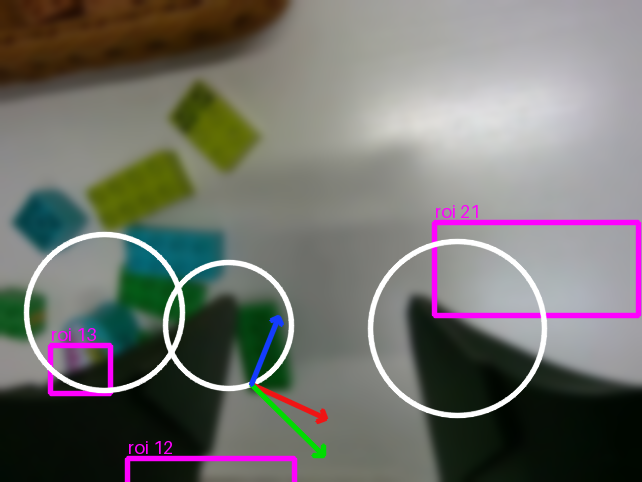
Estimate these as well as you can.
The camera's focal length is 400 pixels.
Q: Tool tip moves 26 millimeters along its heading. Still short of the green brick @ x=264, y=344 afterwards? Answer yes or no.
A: yes
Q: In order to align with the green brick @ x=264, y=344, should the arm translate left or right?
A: left
